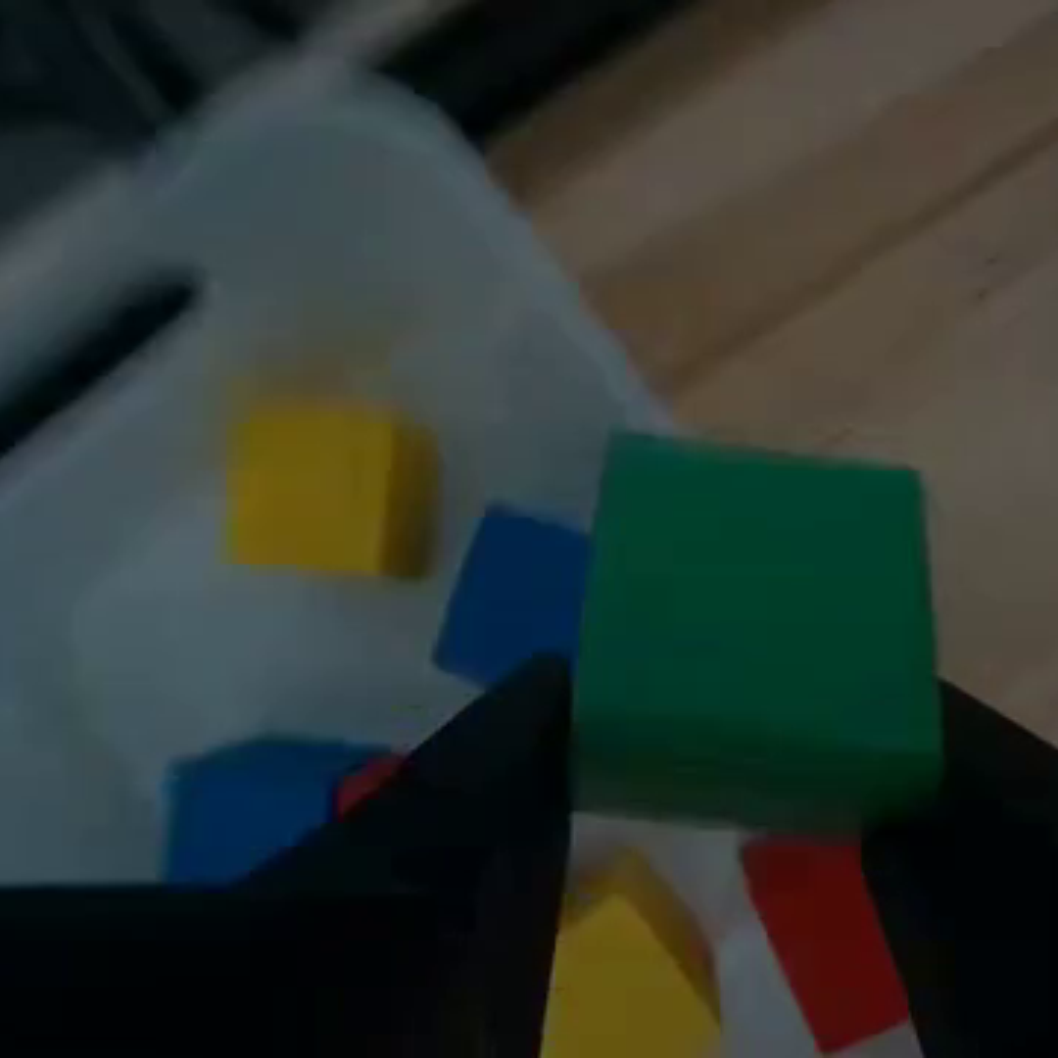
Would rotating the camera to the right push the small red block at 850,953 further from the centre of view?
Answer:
no
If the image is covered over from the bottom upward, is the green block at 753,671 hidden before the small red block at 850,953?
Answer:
no
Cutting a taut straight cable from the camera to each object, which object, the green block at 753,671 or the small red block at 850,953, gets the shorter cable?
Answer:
the green block
